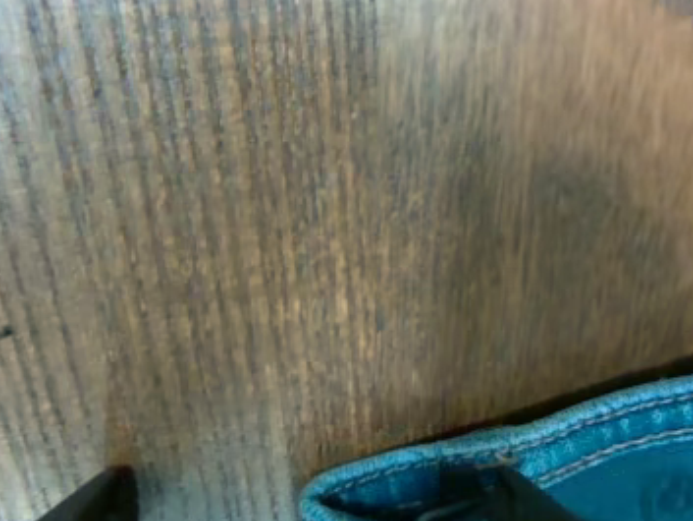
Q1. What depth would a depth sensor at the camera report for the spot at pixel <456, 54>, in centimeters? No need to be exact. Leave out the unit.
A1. 8

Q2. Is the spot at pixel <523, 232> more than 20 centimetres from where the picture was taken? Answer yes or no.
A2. No.

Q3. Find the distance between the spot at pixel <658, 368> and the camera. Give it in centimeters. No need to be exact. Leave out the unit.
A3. 11

